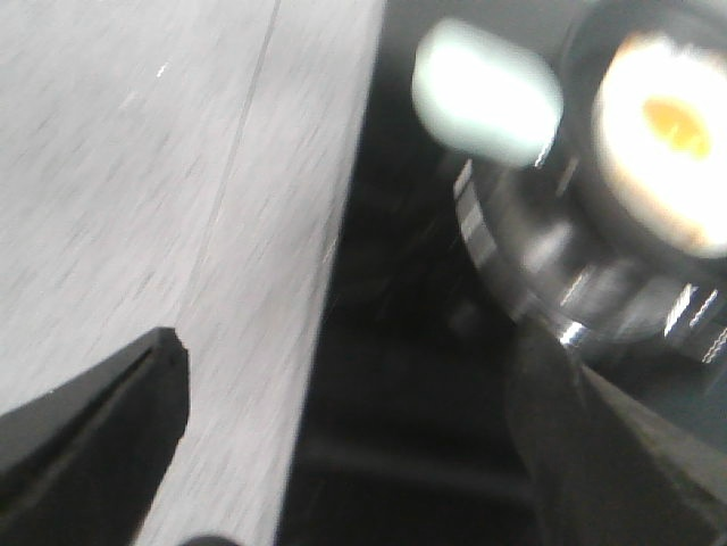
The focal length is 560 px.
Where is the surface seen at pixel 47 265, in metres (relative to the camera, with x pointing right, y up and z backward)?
(-0.137, -0.008, -0.242)

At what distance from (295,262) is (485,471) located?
134 millimetres

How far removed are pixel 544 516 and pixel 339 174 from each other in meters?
0.23

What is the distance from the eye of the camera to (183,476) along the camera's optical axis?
22.8 cm

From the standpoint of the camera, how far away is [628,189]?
25.7 cm

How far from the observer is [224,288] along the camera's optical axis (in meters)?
0.26

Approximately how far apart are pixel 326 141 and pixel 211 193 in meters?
0.07

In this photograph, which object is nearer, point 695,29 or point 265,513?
point 265,513

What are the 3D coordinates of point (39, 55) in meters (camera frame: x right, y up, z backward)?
(-0.160, 0.094, -0.275)

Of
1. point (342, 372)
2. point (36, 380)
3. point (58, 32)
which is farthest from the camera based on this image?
point (58, 32)

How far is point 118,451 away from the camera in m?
0.08

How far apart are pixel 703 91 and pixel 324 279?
0.22 metres

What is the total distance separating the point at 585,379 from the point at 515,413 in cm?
2.5

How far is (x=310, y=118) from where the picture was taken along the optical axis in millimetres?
308

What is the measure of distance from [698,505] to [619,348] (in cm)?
25.5

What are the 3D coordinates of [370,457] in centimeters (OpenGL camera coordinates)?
(0.3, -9.4, -24.9)

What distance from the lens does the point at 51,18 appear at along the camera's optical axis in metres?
0.28

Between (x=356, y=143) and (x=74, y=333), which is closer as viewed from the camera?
(x=74, y=333)

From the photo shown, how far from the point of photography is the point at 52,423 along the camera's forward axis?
71mm

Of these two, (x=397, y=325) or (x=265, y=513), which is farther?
(x=397, y=325)

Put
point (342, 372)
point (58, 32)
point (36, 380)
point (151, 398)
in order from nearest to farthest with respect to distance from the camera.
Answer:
1. point (151, 398)
2. point (36, 380)
3. point (342, 372)
4. point (58, 32)

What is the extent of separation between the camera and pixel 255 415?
0.24m

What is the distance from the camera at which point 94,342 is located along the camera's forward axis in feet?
0.78
